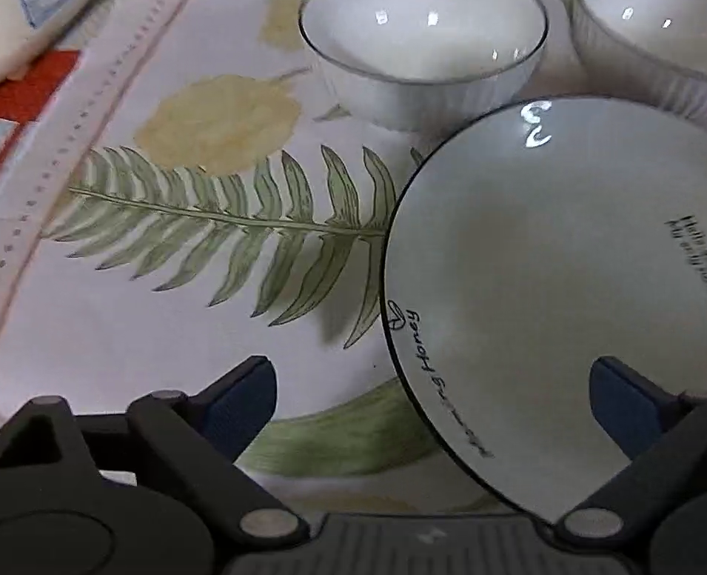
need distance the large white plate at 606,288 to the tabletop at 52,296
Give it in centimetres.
25.5 centimetres
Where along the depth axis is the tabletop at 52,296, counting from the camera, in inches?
9.4 inches
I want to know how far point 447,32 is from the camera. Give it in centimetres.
27.8 centimetres
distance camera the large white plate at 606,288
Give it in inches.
8.7 inches
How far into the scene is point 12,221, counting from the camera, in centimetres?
26.4 centimetres
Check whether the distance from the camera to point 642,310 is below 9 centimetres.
no
